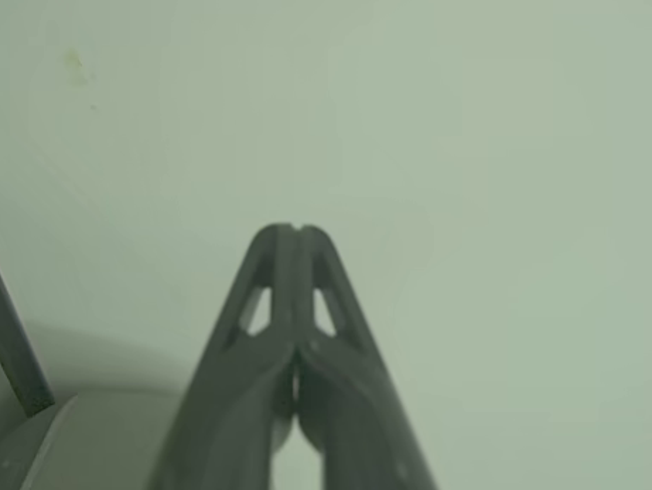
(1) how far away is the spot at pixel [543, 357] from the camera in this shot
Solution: About 69.5 cm from the camera.
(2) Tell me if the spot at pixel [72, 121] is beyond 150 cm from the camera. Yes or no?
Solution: no
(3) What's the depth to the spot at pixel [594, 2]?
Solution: I'd estimate 53.6 cm.
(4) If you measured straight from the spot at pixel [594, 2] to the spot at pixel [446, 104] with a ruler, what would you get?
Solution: roughly 13.6 cm
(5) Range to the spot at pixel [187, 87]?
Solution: Maybe 58.7 cm.
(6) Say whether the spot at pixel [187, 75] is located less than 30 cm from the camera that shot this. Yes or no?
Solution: no
